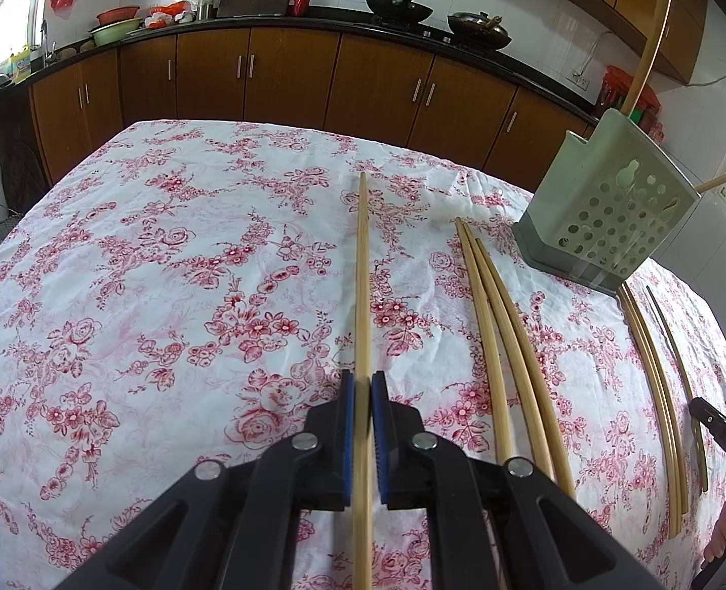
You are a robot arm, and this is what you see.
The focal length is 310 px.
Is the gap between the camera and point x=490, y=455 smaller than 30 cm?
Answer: Yep
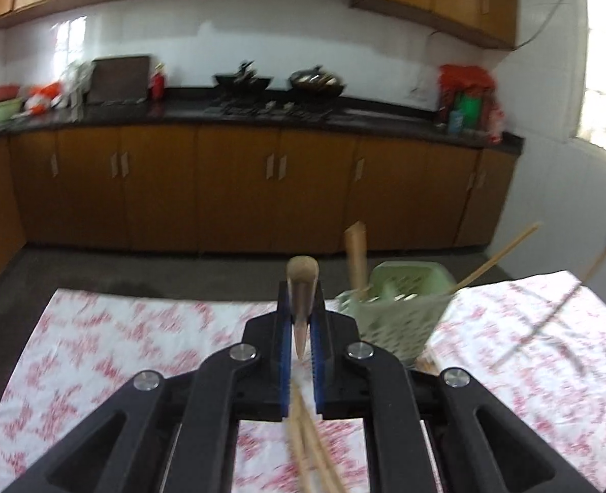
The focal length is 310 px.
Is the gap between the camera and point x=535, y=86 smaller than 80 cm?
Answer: Nope
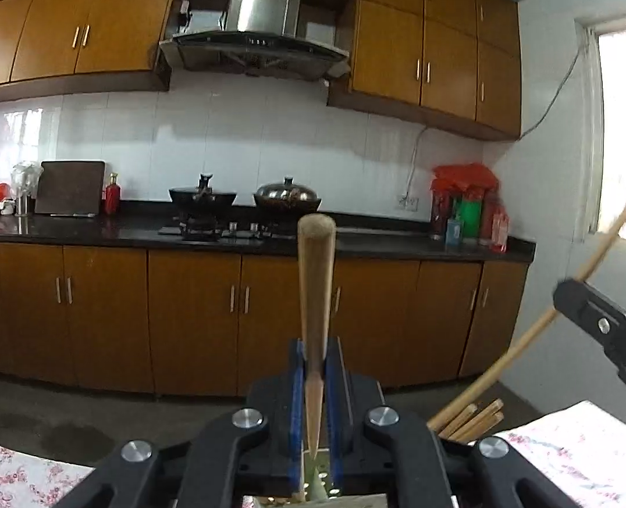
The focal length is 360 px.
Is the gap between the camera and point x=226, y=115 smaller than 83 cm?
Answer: Nope
